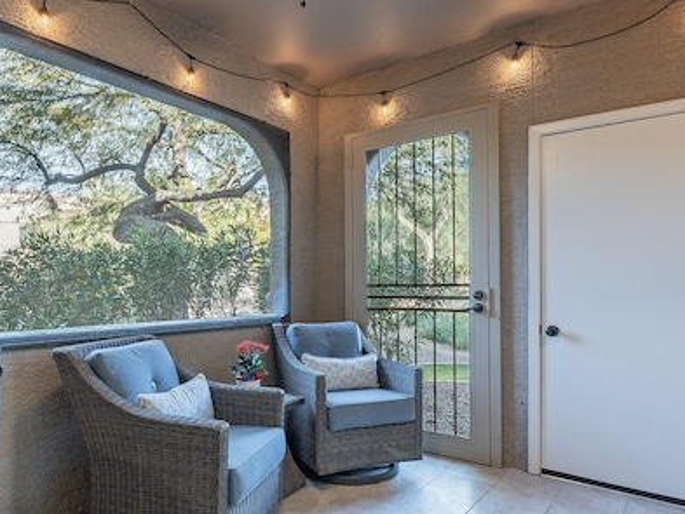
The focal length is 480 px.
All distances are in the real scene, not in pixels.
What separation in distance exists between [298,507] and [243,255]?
182 cm

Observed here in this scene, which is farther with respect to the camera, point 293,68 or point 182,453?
point 293,68

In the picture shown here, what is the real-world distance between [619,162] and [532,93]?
661 mm

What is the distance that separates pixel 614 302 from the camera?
303cm

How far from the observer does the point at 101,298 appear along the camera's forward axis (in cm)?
263

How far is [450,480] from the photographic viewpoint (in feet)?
9.75

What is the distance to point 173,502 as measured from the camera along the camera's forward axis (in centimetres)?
176

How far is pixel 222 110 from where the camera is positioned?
319 cm

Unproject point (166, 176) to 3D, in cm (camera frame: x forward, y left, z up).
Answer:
(326, 125, 56)

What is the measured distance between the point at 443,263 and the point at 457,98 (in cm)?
113

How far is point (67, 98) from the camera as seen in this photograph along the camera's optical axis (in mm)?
2689

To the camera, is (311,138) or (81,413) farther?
(311,138)

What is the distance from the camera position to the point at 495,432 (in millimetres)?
3232

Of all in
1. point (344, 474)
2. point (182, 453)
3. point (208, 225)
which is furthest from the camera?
point (208, 225)

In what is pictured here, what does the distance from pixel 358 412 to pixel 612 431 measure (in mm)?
1451

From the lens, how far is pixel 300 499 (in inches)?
101

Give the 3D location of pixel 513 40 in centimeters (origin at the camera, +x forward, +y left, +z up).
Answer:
(334, -104, 136)

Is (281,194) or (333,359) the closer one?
(333,359)

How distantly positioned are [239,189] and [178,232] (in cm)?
70

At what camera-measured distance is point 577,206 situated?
3145mm

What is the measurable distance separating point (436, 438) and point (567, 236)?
1.55 metres

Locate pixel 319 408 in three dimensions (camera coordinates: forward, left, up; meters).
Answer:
(2.70, 0.14, -0.85)

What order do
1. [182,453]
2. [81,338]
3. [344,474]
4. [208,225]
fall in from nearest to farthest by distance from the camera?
[182,453], [81,338], [344,474], [208,225]
